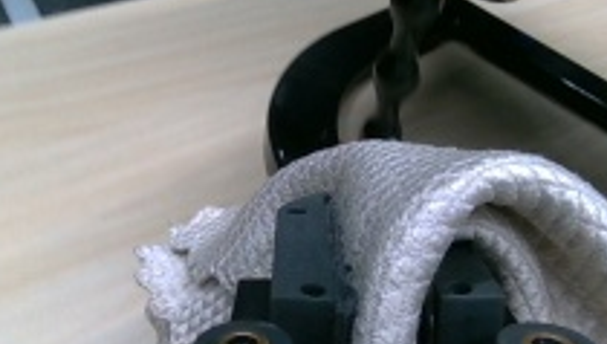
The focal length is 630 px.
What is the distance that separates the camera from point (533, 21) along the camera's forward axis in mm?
472

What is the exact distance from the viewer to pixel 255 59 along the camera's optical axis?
1.318ft

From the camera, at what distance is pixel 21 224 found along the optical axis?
0.953ft

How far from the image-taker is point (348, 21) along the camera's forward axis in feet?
1.463

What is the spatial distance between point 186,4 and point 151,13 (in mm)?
26

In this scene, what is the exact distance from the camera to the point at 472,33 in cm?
42.8

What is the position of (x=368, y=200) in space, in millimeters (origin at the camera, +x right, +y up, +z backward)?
(10, -5, -101)

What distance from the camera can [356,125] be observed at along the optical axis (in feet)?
1.168

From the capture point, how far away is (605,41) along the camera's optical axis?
46.2 centimetres

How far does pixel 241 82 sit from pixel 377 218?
0.300m

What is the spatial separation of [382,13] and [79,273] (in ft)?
0.878

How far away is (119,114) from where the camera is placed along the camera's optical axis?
352 millimetres

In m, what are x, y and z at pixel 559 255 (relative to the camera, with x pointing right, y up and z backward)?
(0.040, -0.013, -0.098)

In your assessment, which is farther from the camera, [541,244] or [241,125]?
[241,125]

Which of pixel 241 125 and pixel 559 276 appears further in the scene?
pixel 241 125

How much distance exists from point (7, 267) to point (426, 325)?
0.790 ft

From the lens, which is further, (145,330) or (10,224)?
(10,224)
